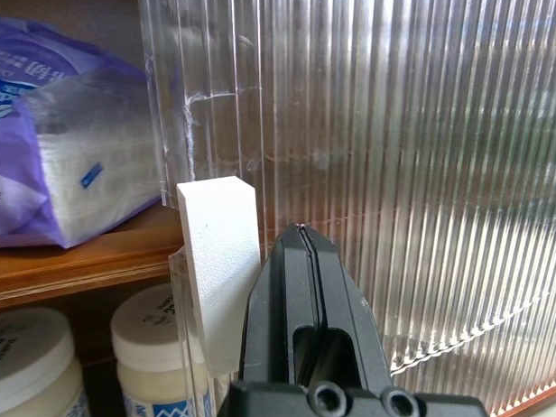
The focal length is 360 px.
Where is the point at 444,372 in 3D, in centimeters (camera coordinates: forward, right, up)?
(18.6, 8.7, -8.6)

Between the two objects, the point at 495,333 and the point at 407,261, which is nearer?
the point at 407,261

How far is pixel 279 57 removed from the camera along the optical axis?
0.346 feet

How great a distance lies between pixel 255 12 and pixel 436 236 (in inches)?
4.32

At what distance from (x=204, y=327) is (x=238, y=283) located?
1.4cm

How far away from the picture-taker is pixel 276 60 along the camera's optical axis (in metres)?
0.106

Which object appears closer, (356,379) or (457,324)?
(356,379)

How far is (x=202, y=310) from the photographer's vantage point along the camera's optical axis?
76mm

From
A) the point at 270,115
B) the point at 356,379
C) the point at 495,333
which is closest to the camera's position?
the point at 356,379

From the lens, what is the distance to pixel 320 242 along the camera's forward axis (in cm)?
9.1

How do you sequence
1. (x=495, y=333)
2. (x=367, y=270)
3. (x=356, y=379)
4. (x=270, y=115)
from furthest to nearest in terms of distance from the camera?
(x=495, y=333), (x=367, y=270), (x=270, y=115), (x=356, y=379)

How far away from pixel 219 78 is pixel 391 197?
7.3 cm

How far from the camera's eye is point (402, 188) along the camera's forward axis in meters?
0.130

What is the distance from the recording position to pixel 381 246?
148 millimetres

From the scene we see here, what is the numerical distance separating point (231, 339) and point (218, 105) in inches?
2.53

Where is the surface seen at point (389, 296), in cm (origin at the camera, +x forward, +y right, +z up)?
(15.8, 4.9, -3.9)

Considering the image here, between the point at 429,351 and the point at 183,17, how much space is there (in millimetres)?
178

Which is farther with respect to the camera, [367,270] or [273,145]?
[367,270]

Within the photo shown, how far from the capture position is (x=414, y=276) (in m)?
0.159

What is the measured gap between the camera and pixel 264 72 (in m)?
0.106

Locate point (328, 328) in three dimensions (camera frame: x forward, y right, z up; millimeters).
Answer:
(69, 10, -23)

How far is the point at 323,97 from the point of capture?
0.380 ft

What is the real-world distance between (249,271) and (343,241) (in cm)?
6.1
